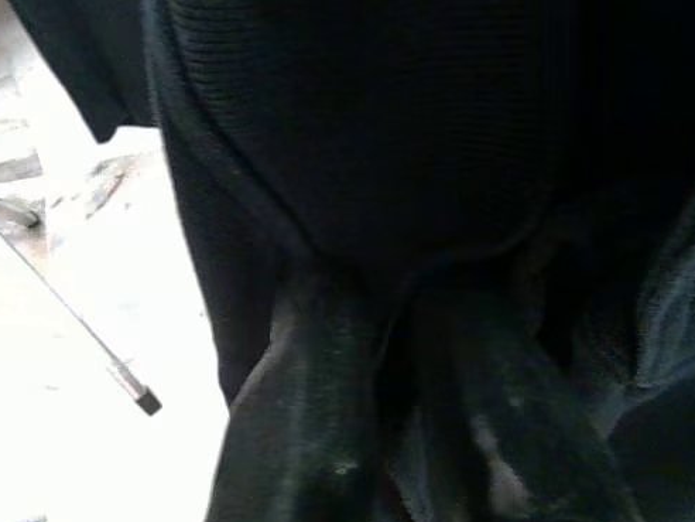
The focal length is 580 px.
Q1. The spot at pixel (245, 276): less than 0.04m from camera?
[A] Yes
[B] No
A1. B

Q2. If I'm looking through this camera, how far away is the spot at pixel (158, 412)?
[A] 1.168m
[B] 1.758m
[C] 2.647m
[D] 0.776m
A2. D

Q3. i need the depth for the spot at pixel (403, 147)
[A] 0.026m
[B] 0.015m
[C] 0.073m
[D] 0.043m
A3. C

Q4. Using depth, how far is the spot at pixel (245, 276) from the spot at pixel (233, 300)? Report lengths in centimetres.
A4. 0.7cm

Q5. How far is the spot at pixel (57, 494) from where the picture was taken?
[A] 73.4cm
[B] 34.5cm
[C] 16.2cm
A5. A

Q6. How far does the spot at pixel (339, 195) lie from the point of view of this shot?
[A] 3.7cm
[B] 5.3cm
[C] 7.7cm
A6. C

